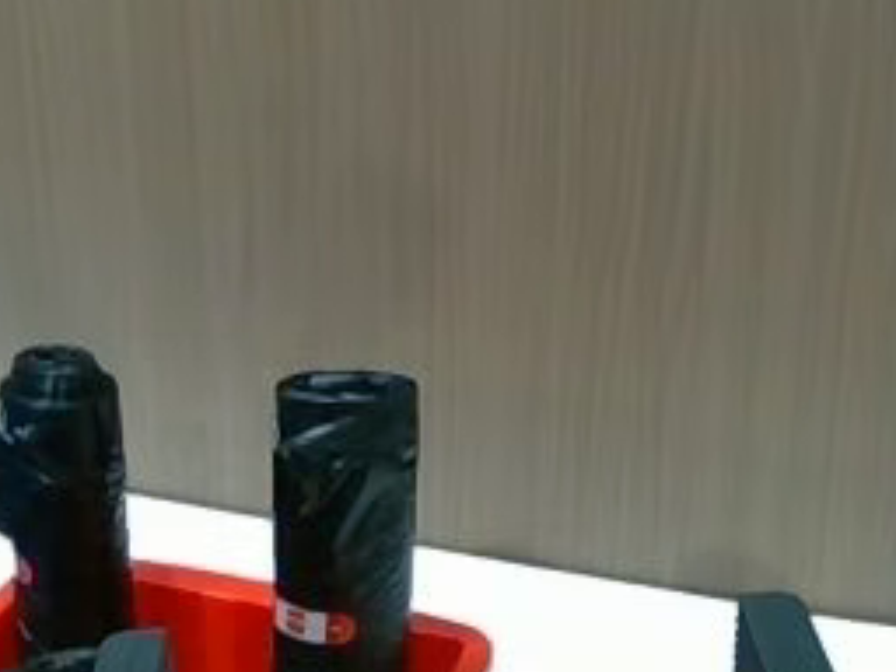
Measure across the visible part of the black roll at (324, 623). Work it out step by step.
Actual size ≈ 4.1 cm
Edges: (278, 623), (407, 623)
Size in the image = 407 - 278 = 129 px
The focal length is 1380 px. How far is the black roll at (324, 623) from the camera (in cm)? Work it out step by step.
Distance = focal length * actual size / size in the image = 1380 * 4.1 / 129 = 43.9 cm
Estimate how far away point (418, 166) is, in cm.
60.0
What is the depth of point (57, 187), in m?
0.662
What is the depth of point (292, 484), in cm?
41.9
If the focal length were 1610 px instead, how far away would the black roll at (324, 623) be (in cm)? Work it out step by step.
Distance = focal length * actual size / size in the image = 1610 * 4.1 / 129 = 51.2 cm
